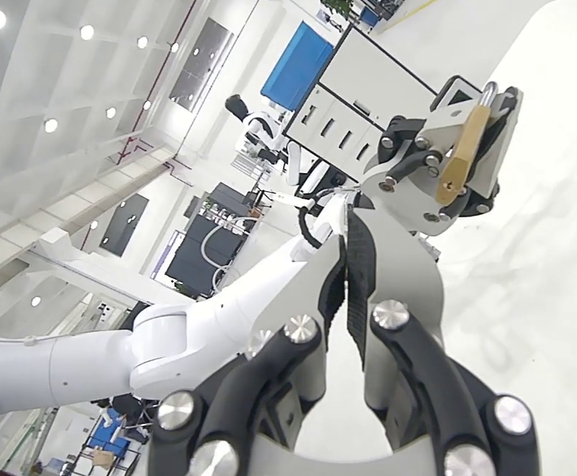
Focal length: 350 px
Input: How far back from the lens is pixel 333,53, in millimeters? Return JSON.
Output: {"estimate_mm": 2029}
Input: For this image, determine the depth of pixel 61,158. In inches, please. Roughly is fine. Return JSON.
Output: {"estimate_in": 213}
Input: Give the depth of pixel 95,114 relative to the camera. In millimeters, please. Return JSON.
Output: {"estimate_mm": 5635}
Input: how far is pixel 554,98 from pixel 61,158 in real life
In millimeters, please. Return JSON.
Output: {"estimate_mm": 6302}
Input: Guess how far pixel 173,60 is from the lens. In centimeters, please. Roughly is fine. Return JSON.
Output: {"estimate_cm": 636}
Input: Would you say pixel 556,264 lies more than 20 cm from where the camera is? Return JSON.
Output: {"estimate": true}
